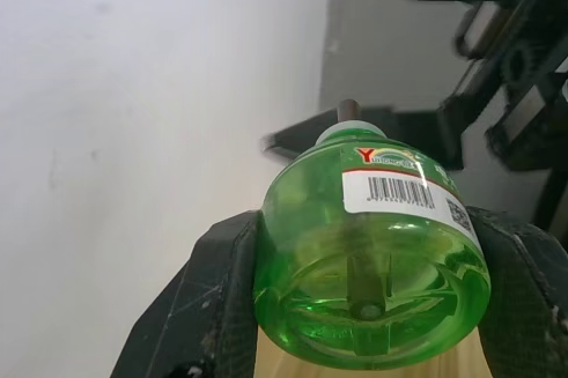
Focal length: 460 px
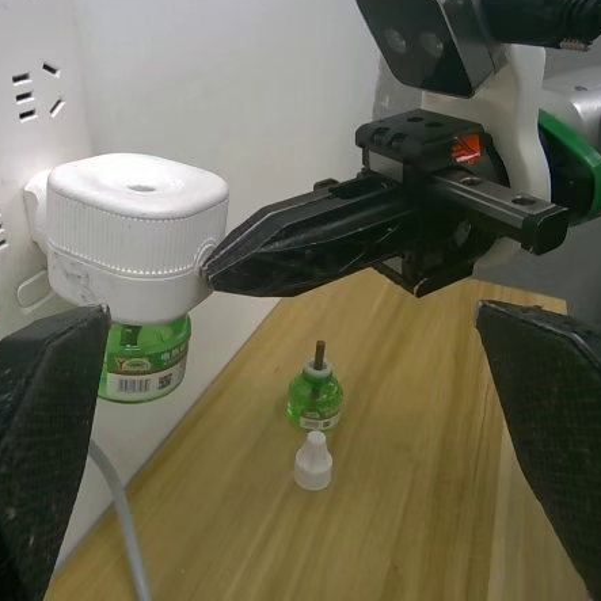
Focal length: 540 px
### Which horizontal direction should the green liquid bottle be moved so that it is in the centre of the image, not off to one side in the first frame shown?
Left

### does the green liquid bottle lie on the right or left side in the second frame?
Left

